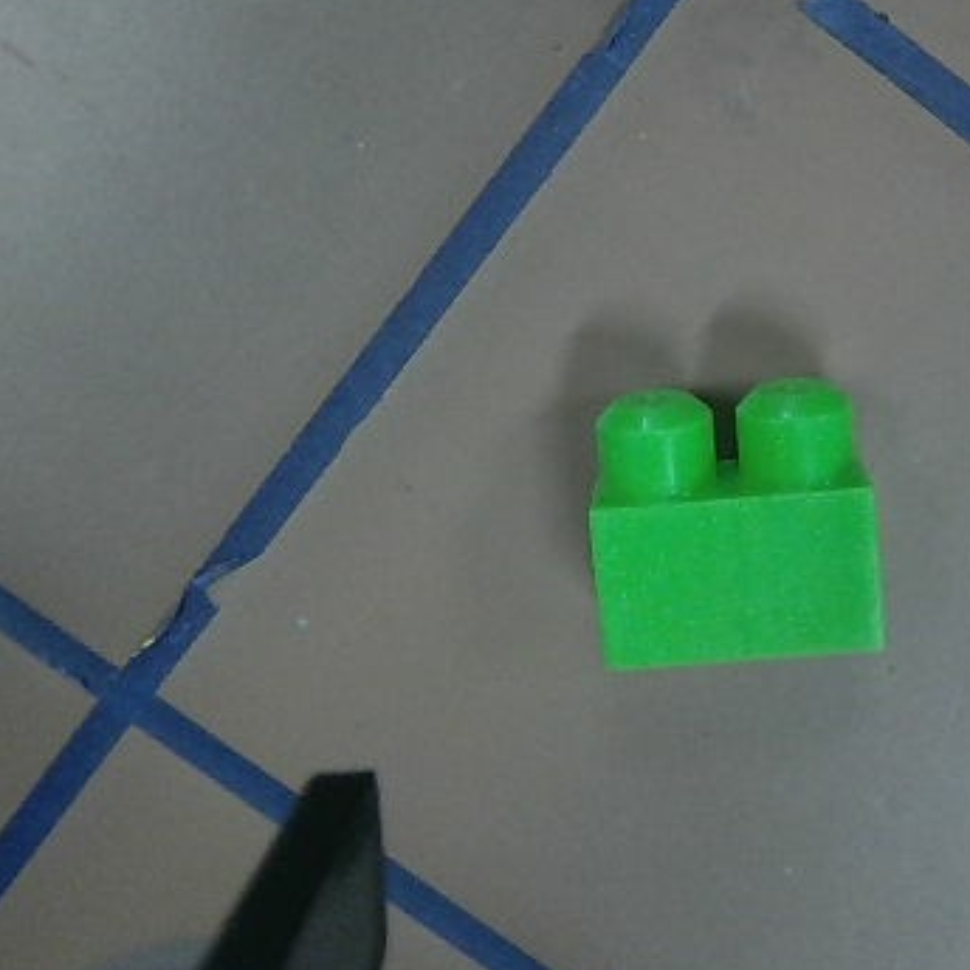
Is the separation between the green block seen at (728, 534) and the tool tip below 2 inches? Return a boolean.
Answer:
False
